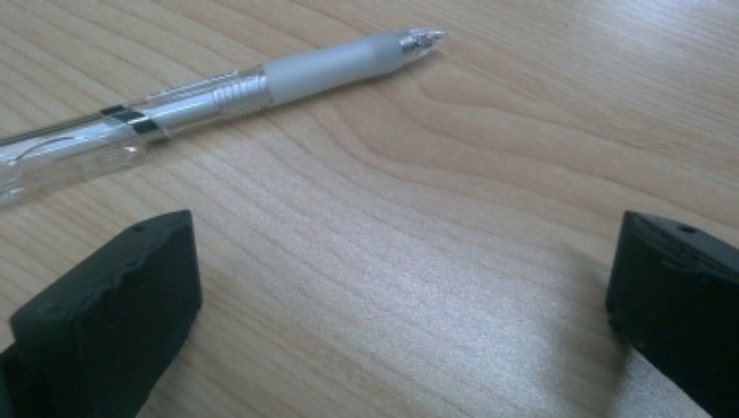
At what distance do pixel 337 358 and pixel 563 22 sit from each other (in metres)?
0.125

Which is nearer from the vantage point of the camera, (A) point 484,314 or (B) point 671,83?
(A) point 484,314

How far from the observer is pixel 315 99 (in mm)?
124

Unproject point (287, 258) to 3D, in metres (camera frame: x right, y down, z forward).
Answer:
(-0.020, 0.012, 0.103)

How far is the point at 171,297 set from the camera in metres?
0.074

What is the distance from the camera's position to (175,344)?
7.9 cm

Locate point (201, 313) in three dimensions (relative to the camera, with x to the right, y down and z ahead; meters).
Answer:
(-0.038, 0.024, 0.097)

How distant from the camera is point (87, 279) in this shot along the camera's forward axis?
0.060 m

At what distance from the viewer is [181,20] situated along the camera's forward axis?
138 mm

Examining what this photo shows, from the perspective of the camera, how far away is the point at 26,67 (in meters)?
0.129

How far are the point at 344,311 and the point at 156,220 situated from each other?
1.74 inches

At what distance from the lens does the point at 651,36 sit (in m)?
0.135

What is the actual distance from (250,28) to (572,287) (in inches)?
4.76

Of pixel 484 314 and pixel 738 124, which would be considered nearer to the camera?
pixel 484 314

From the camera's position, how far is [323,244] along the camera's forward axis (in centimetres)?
10.5

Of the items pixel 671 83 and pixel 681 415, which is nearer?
pixel 681 415

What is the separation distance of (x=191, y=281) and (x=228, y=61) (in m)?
0.078

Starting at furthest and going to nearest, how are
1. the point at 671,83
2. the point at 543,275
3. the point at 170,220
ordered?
the point at 671,83 > the point at 543,275 > the point at 170,220

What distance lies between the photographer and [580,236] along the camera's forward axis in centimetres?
10.6

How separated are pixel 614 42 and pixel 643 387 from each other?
0.336 ft

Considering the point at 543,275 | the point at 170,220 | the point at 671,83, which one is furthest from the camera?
the point at 671,83

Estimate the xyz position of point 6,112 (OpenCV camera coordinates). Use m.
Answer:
(-0.105, -0.028, 0.121)

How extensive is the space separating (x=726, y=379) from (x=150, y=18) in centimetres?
17.0
